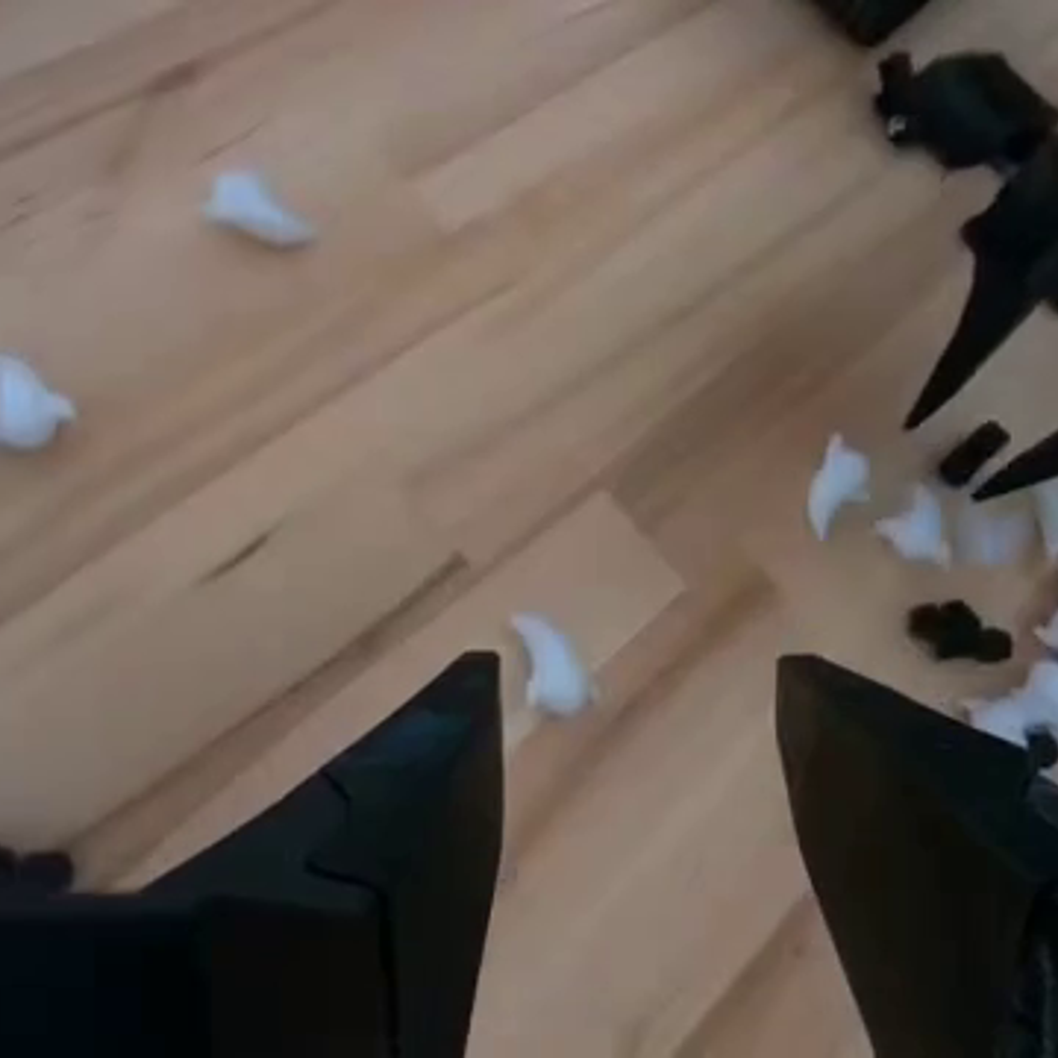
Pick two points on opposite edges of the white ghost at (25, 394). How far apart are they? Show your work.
Actual size ≈ 2.4 cm
Opposite edges: (23, 363), (29, 448)
Size in pixels = √((29 − 23)² + (448 − 363)²) = 85 px
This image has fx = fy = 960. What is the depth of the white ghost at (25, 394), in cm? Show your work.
Depth = focal length × actual size ÷ size in pixels = 960 × 2.4 ÷ 85 = 27.1 cm
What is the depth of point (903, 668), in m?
0.322
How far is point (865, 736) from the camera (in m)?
0.082
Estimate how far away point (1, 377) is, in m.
0.255
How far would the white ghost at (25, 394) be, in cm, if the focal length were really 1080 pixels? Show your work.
Depth = focal length × actual size ÷ size in pixels = 1080 × 2.4 ÷ 85 = 30.5 cm
